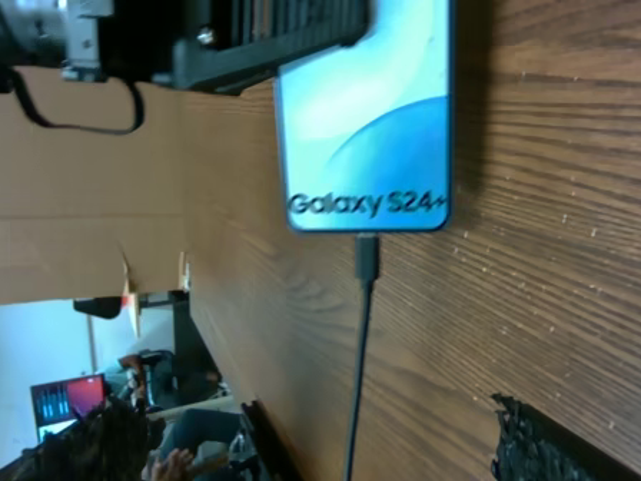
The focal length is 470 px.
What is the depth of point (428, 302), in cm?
25.3
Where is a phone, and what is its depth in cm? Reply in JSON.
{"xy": [362, 93], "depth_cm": 19.7}
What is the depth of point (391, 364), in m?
0.289
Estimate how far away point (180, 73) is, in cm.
19.0
